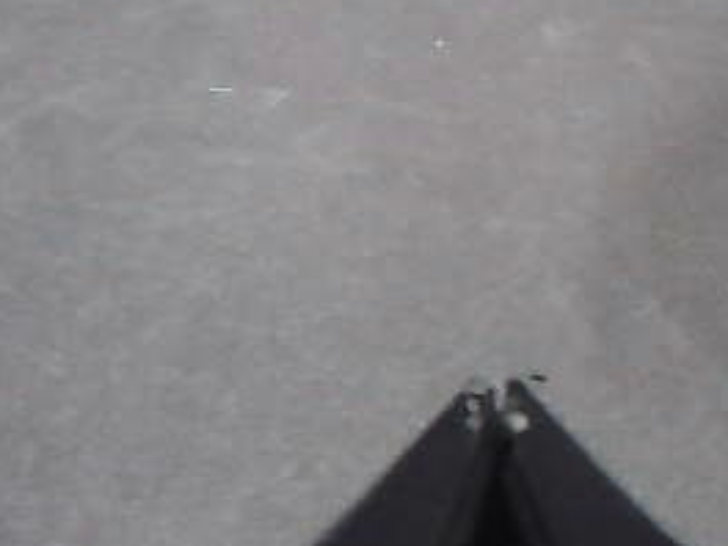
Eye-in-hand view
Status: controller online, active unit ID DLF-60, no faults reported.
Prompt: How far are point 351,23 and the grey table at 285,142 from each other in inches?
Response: It's about 3.4 in.

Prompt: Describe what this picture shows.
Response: Two dark gripper fingers come together at the bottom of the view, over a mostly bare grey surface with a few tiny specks.

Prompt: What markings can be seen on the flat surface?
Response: Faint pale smudges and streaks

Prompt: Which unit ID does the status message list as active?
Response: The active unit ID is DLF-60.

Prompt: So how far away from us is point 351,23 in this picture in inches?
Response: 18.2 in, roughly.

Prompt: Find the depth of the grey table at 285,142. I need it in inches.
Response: It's 15.6 in away.

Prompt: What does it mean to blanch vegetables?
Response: Boil briefly, then cool in ice water

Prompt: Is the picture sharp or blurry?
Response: The picture is blurry and low in detail.

